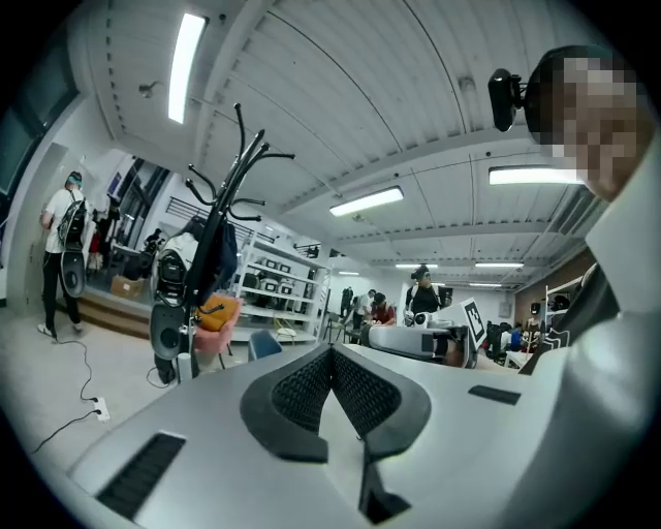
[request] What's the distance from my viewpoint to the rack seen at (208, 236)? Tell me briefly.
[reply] Along the camera's viewing axis, the rack seen at (208, 236) is 39.4 cm out.
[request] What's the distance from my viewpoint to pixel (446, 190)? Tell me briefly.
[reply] Along the camera's viewing axis, pixel (446, 190) is 180.3 cm out.
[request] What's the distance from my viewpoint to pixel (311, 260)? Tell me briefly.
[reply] Along the camera's viewing axis, pixel (311, 260) is 324.4 cm out.
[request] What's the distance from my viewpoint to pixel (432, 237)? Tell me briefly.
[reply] Along the camera's viewing axis, pixel (432, 237) is 285.5 cm out.
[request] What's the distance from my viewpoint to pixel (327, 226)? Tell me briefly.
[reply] Along the camera's viewing axis, pixel (327, 226) is 388.4 cm out.
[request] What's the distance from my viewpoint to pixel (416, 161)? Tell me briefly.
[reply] Along the camera's viewing axis, pixel (416, 161) is 141.1 cm out.
